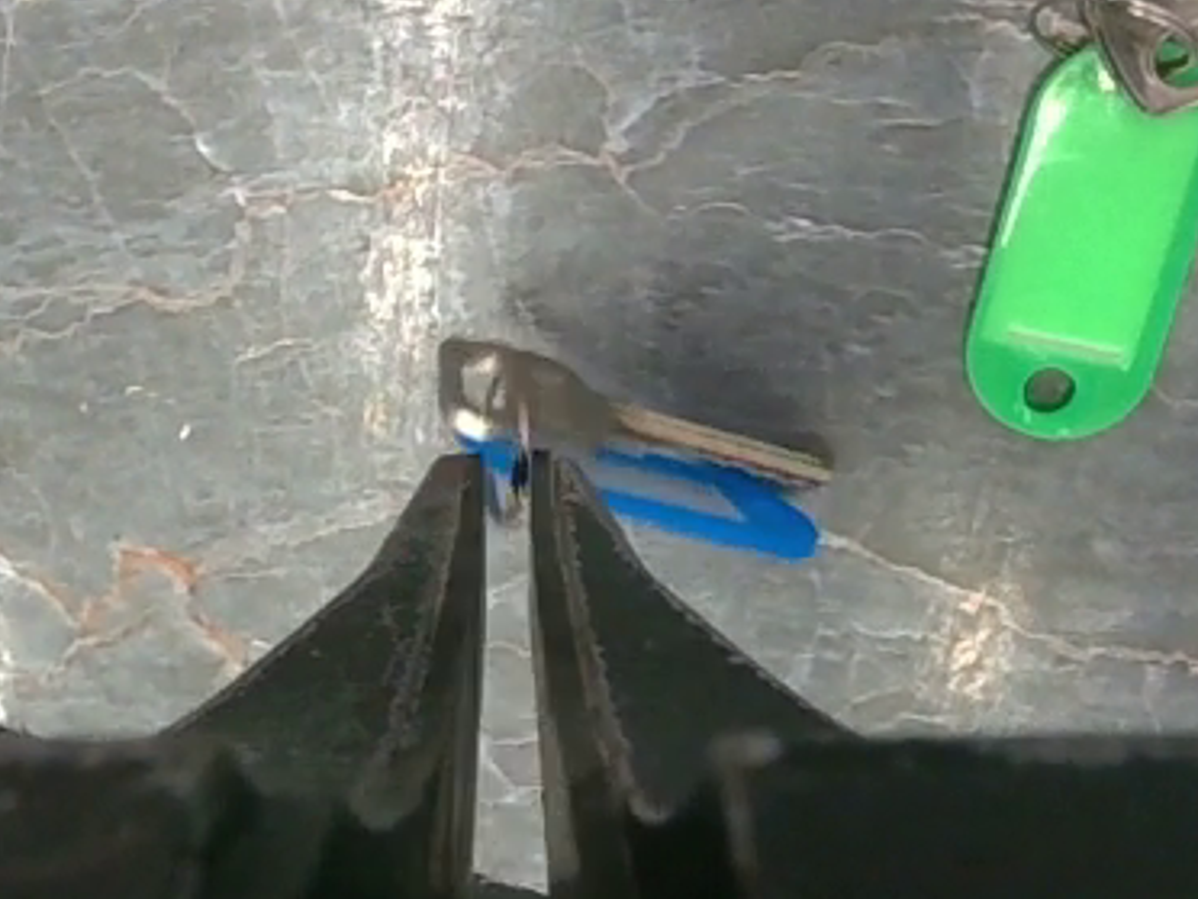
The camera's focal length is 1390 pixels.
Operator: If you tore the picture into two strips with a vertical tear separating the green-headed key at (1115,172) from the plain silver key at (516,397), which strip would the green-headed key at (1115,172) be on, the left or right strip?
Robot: right
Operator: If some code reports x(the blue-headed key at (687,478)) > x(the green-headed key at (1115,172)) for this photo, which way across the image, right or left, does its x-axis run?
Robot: left
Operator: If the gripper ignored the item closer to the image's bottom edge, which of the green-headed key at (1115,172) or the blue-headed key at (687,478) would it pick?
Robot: the green-headed key
